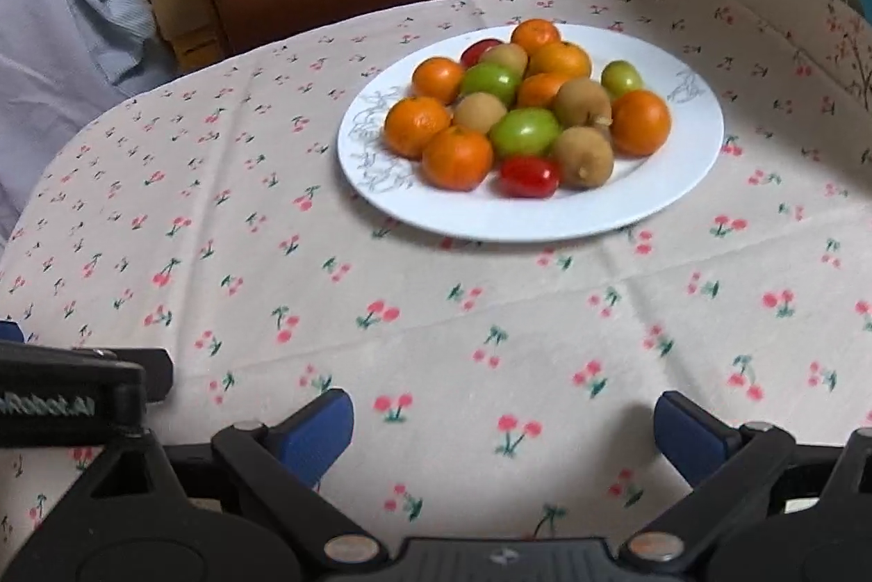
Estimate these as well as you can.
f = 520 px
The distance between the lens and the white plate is 8.6 inches.
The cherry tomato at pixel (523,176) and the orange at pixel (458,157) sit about 1.2 inches from each other.
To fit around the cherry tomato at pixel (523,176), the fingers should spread 0.7 inches.
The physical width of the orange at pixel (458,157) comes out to 1.2 inches.
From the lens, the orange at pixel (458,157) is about 8.7 inches away.
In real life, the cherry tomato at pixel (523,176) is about 1.0 inches long.
